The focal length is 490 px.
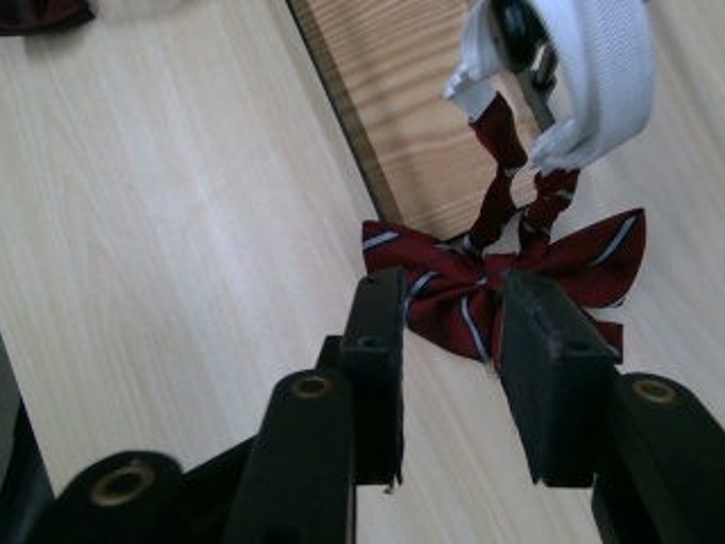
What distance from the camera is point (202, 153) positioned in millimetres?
291

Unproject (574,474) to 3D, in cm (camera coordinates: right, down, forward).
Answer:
(3.3, 3.1, 7.3)

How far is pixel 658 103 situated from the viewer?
0.25 m

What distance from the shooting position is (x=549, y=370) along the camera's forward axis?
0.07 metres

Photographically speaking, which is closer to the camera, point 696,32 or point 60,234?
point 696,32

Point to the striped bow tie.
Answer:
[499, 277]

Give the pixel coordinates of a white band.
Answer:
(592, 78)

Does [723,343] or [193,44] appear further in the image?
[193,44]

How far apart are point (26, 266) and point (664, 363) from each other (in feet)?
1.19

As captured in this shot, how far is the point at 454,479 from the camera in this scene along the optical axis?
0.26 metres

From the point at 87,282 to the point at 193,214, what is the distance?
7.3cm

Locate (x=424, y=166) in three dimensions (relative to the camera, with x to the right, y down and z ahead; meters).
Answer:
(0.034, -0.056, 0.261)

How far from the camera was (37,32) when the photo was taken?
299 mm

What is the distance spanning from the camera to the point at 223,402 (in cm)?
27.9

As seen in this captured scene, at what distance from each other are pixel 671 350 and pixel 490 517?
13.0 cm

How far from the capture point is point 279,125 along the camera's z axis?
0.28m

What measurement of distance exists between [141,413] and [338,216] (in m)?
0.16

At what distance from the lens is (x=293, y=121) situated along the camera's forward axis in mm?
284
